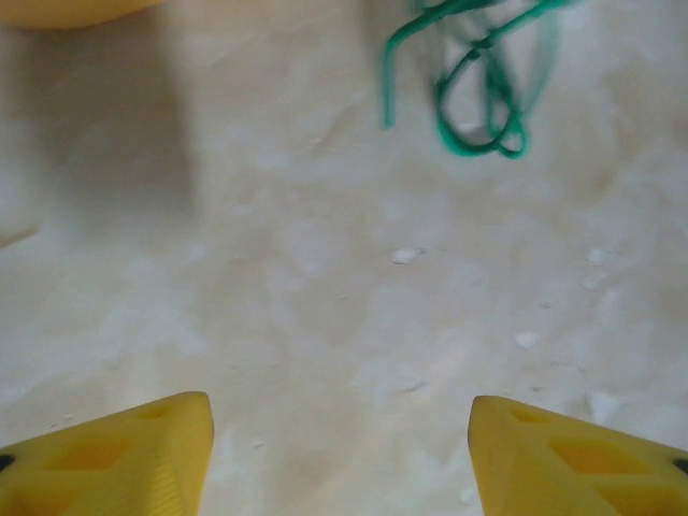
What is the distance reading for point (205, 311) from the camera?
0.119 meters

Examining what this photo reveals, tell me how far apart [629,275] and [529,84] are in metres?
0.086

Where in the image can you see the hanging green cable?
(478,97)

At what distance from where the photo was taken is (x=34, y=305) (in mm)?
107

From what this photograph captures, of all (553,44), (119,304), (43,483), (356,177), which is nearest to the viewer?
(43,483)

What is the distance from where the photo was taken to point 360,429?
0.422 feet

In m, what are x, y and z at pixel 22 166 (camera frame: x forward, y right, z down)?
(0.109, -0.082, -0.025)

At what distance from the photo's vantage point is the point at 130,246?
0.115 m

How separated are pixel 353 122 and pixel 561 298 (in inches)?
3.93

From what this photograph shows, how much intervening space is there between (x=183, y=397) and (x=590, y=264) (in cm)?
15.2

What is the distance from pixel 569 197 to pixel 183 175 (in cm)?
14.0

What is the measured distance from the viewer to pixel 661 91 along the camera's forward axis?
184 mm

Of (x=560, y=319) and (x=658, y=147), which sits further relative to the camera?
(x=658, y=147)

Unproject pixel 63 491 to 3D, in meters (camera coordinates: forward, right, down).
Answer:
(0.060, -0.039, 0.033)

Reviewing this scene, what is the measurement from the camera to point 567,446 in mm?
72

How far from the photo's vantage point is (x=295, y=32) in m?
0.135

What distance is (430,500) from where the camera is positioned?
13.3 cm

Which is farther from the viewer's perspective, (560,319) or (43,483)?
(560,319)
